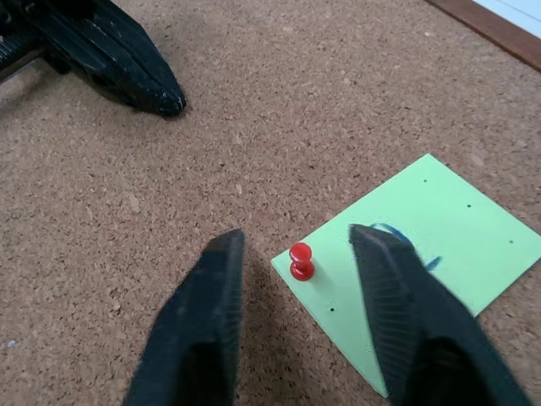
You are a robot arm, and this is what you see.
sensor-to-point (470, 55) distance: 16.0 centimetres
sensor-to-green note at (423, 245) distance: 11.1 centimetres
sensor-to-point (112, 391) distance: 9.4 centimetres
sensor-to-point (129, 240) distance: 12.0 centimetres
